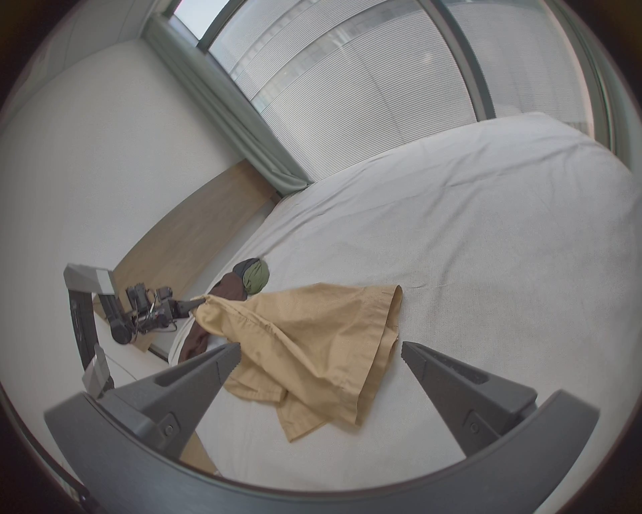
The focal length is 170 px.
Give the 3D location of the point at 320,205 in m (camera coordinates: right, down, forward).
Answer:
(0.001, -0.240, 0.787)

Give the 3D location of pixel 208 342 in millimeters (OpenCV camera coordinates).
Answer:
(-352, 266, 455)

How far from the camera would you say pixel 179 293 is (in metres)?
0.797

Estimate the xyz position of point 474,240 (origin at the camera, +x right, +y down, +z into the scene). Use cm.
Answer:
(27.0, -3.0, 24.0)

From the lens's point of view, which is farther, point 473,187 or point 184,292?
point 184,292

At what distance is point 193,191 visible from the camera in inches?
38.23

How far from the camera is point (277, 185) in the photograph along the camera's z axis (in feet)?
4.281

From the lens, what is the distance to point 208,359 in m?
0.065

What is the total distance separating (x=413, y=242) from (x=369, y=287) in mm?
139

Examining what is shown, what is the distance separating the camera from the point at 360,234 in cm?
45.1

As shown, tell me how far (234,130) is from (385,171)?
114.7 centimetres

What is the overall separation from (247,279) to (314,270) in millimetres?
287

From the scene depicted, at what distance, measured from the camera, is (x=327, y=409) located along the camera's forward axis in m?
0.177

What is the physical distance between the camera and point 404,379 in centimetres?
17.5

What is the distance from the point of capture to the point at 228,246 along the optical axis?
111.8 cm

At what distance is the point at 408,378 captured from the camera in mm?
174

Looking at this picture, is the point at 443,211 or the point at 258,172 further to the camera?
the point at 258,172

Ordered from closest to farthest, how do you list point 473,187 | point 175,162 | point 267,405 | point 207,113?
point 267,405 < point 473,187 < point 175,162 < point 207,113

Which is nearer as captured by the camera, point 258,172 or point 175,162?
point 175,162

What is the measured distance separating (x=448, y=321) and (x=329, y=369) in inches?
6.63

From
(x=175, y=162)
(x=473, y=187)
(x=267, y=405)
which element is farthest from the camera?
(x=175, y=162)

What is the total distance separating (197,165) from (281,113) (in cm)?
73.4

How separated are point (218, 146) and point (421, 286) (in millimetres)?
1621
